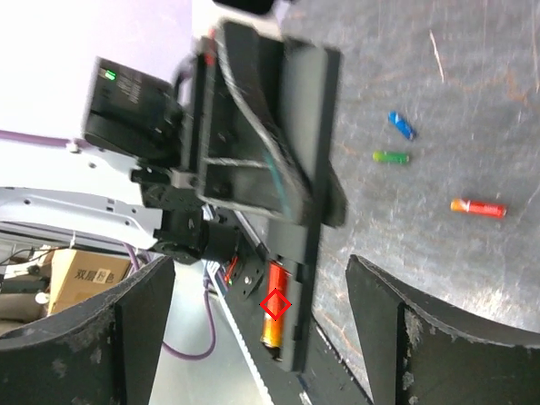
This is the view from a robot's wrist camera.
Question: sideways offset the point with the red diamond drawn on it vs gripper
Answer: Right by 0.8 centimeters

